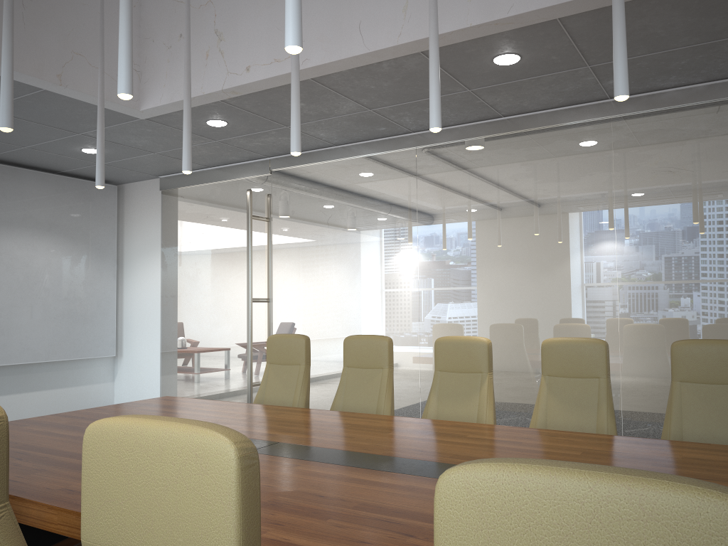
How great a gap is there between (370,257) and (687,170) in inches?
128

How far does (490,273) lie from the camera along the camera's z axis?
633cm

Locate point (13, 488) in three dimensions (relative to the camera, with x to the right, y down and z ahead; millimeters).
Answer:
(-1446, 887, 2599)

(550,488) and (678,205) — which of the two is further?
(678,205)

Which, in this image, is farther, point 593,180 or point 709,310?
point 593,180

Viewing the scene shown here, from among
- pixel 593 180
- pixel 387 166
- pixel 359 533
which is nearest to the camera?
pixel 359 533

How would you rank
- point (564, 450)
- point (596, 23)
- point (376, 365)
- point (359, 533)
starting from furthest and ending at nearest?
1. point (376, 365)
2. point (596, 23)
3. point (564, 450)
4. point (359, 533)

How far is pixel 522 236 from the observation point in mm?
6176

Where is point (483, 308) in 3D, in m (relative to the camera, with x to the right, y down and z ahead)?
(1.20, 0.36, 6.36)

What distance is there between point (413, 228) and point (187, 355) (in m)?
3.71

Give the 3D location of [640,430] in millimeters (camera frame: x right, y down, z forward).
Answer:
(2441, 1388, 5558)

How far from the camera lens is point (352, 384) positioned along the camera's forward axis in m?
4.99

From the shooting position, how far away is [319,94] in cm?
555

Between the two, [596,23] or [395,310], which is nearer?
[596,23]

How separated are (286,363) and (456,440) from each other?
2287 mm

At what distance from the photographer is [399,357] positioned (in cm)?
682

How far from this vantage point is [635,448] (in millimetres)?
3167

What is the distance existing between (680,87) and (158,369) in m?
7.16

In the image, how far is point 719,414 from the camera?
12.1 ft

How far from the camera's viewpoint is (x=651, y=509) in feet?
2.47

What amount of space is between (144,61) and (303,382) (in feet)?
11.0

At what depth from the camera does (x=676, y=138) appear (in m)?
5.51

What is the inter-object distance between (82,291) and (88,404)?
1620mm
